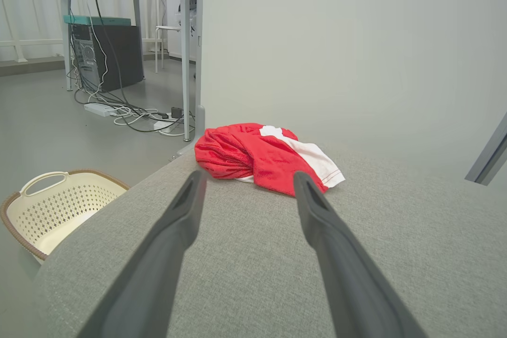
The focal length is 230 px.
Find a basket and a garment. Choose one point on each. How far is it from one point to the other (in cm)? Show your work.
Basket: at (43, 214), depth ≈ 60.3 cm
Garment: at (254, 153), depth ≈ 32.0 cm
Offset across the image ≈ 60.1 cm
Depth offset = 60.3 − 32.0 = 28.3 cm
Straight-line distance = √(offset across the image² + depth offset²) = √(60.1² + 28.3²) = 66.4 cm
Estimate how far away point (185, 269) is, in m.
0.211
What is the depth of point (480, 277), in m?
0.224
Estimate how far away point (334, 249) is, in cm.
6.8
